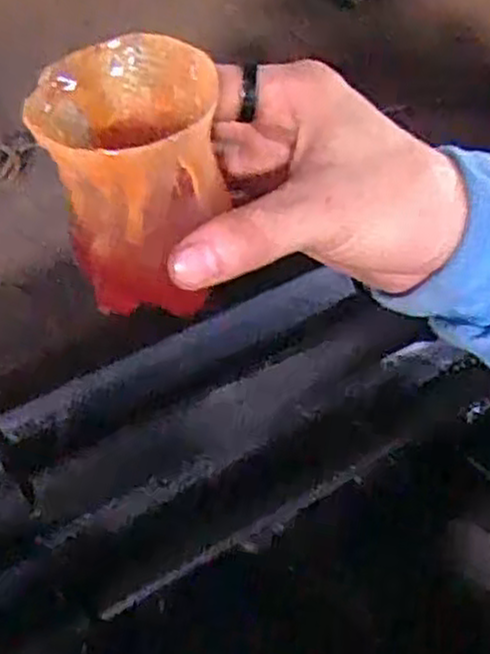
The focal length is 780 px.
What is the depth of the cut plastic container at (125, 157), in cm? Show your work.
Endpoints: (127, 33), (125, 314)
True span ≈ 9.3 cm
Span in the image = √((127 - 125)² + (314 - 33)²) = 281 px
Distance = focal length × true span / span in the image = 780 × 9.3 / 281 = 25.8 cm
